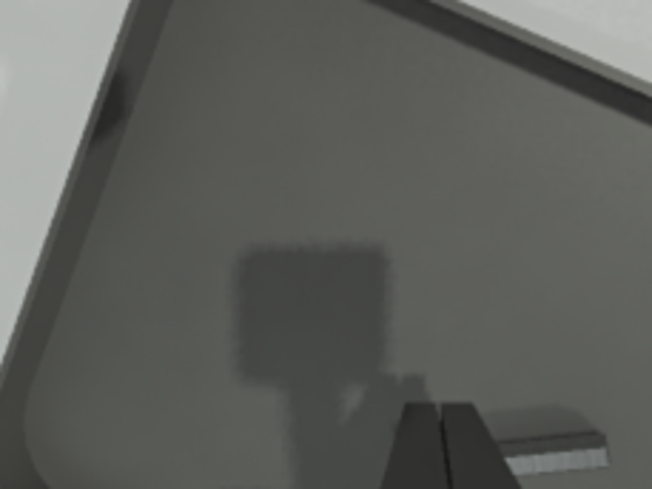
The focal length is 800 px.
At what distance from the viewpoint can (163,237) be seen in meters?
0.21

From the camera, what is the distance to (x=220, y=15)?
19.7 centimetres

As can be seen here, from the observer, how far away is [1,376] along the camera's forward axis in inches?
8.24

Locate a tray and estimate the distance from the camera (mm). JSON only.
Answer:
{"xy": [573, 277], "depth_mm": 182}

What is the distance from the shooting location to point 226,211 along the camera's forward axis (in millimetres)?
203

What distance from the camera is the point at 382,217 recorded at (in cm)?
19.2

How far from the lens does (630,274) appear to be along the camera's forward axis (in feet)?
0.58
